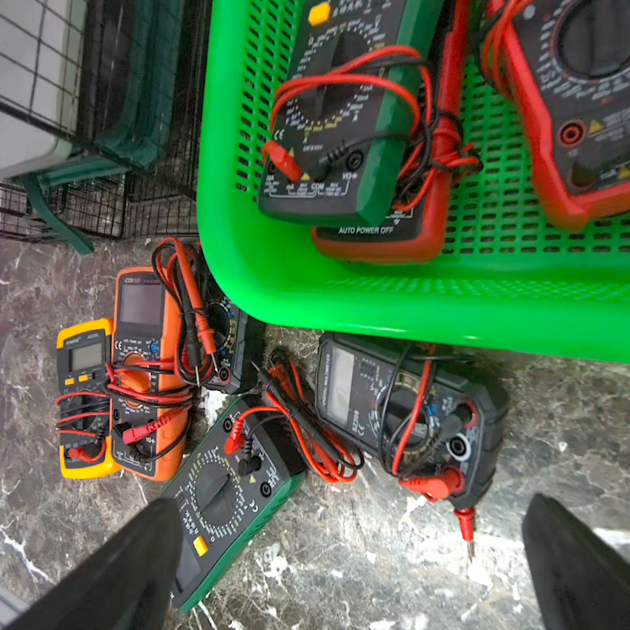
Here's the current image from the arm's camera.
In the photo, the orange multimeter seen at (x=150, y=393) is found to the left of the gripper.
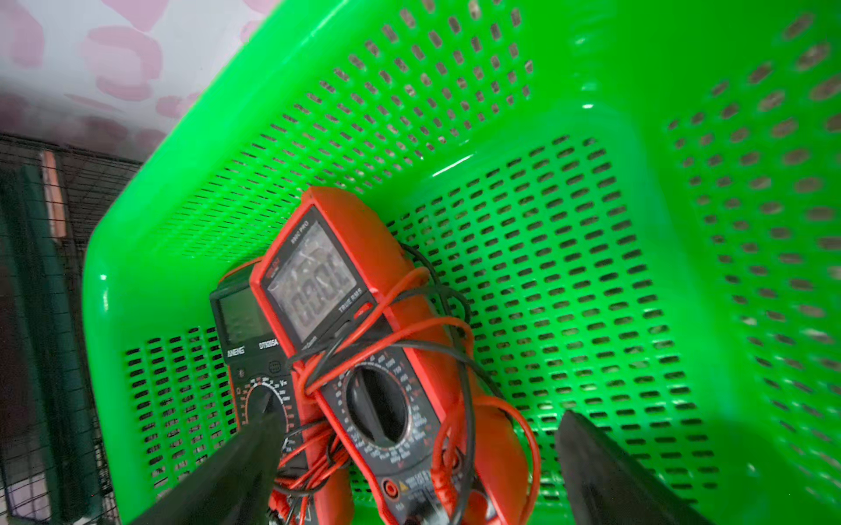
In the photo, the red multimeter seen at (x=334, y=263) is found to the left of the gripper.
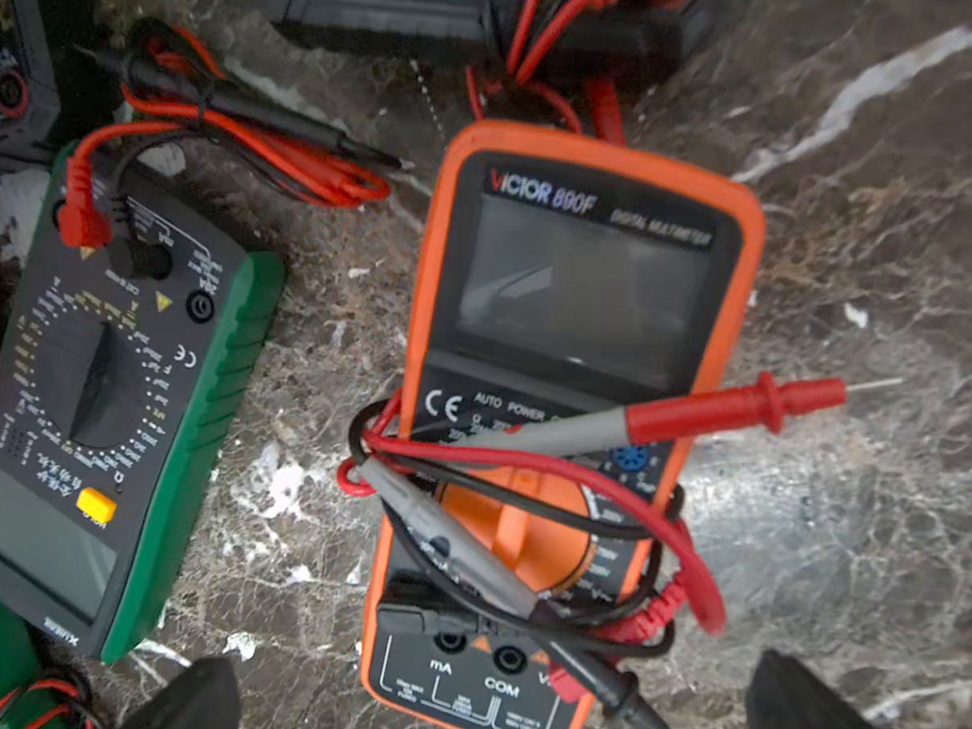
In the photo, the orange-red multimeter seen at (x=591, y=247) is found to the right of the gripper.
